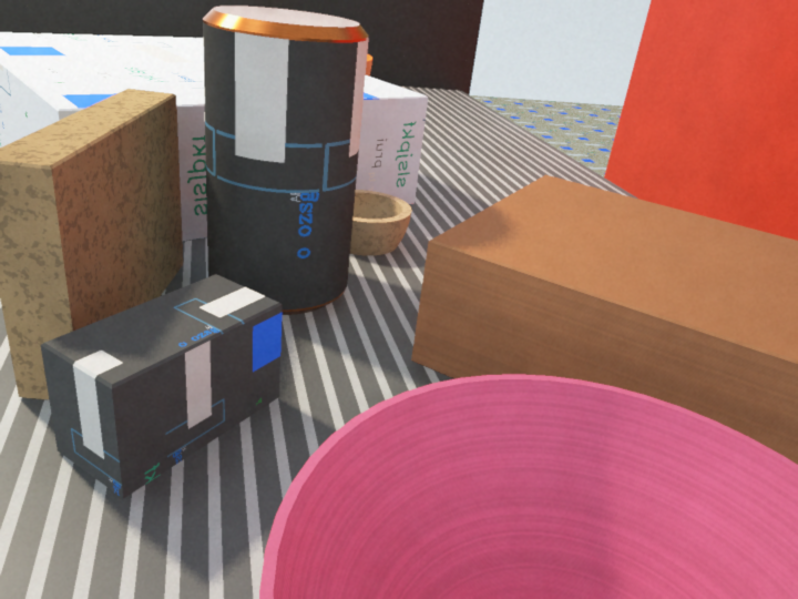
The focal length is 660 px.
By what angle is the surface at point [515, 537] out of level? around 52°
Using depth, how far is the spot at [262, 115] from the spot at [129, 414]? around 13 cm
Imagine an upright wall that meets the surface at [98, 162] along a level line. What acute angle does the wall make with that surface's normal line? around 90°
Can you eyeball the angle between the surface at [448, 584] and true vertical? around 38°
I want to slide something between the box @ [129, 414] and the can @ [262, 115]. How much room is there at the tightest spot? around 4 cm
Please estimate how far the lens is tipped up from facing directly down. around 63°
